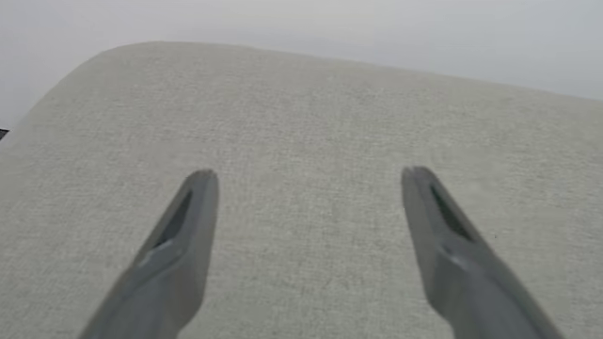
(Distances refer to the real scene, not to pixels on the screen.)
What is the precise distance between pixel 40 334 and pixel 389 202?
0.674ft

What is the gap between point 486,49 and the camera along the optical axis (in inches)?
22.06

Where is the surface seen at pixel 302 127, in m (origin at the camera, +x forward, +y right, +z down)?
(0.360, 0.000, -0.034)

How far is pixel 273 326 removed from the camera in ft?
0.799

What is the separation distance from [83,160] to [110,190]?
4.4 centimetres

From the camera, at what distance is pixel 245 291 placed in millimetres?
257

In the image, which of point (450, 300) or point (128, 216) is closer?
point (450, 300)

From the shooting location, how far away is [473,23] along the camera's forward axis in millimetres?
538

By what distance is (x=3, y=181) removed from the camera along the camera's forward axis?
0.323 m

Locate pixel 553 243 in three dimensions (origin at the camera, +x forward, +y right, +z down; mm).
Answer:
(285, 153, 45)

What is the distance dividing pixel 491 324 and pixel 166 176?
276 millimetres

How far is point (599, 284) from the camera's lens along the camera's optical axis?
0.265 metres

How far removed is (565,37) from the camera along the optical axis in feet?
1.761

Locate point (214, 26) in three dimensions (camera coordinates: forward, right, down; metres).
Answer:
(0.585, -0.115, -0.186)

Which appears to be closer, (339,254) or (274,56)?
(339,254)

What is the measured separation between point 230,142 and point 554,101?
0.962ft

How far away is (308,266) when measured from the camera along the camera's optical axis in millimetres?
268

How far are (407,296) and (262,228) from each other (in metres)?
0.091

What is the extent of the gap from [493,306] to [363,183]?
24.5cm

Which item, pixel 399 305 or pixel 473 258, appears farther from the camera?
pixel 399 305

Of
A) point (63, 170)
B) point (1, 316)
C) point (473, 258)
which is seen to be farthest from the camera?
point (63, 170)

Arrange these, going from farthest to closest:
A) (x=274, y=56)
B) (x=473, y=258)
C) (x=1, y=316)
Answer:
(x=274, y=56) > (x=1, y=316) > (x=473, y=258)

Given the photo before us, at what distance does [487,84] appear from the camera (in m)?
0.425
